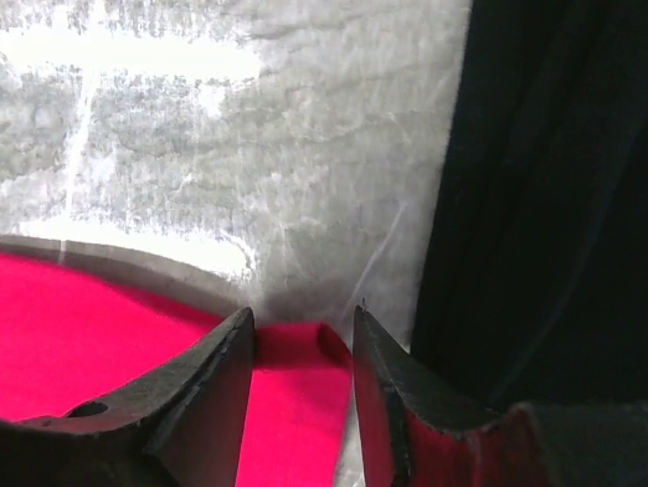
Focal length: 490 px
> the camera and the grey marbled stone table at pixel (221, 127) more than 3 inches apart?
Yes.
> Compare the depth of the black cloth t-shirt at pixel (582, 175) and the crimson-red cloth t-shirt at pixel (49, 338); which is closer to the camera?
The black cloth t-shirt.
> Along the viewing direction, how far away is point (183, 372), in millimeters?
About 95 millimeters.
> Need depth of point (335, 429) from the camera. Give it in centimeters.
About 16.9 centimeters.
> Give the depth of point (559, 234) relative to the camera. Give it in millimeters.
About 112 millimeters.
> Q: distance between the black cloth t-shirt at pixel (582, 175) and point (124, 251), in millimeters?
About 130 millimeters.
